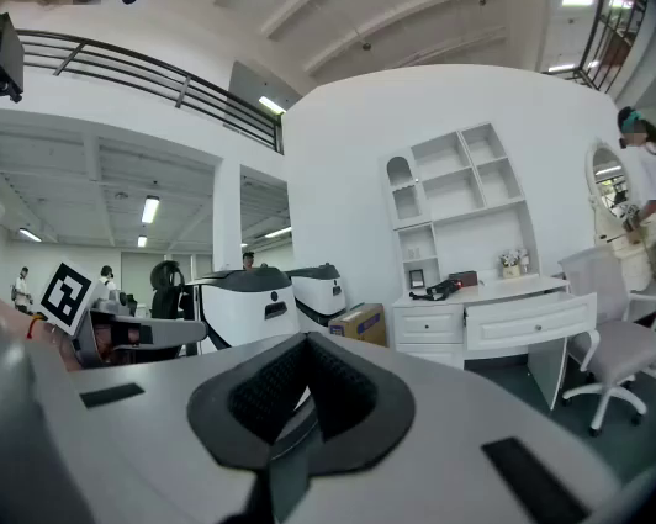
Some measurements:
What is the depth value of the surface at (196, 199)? 2.84 m.
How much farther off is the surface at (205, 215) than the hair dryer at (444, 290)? 2.12 m.
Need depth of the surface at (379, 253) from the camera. 1.77 m.
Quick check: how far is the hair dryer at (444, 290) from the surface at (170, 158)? 3.20 m.
